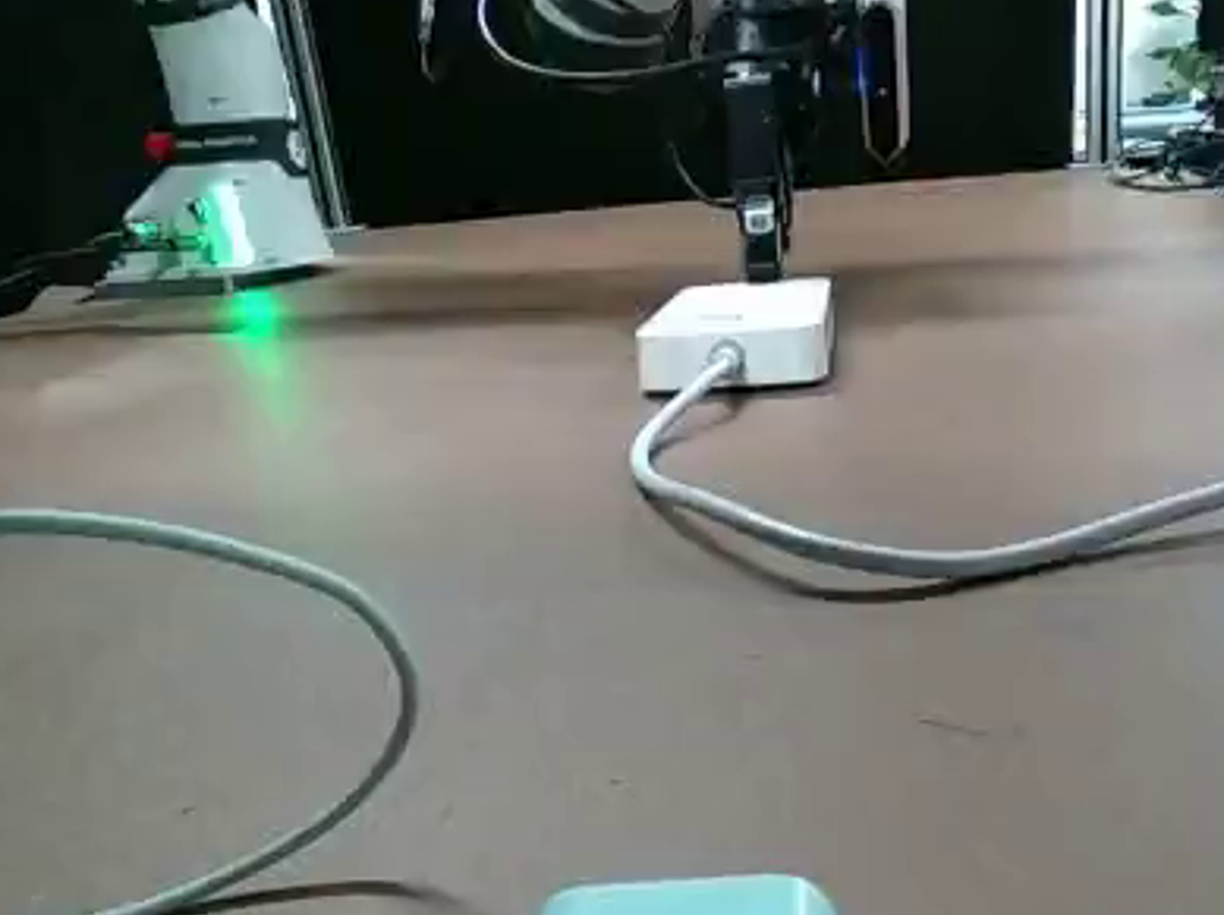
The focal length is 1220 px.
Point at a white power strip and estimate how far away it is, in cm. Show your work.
Location: (778, 325)
Endpoints: (640, 343), (832, 329)
Span in pixels = sqrt((832 - 640)^2 + (343 - 329)^2) = 193 px
True span: about 8.7 cm
Distance from the camera = focal length * true span / span in pixels = 1220 * 8.7 / 193 = 55.0 cm
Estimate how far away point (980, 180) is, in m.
1.717
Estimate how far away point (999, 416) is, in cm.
48.3
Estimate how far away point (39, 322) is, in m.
1.061
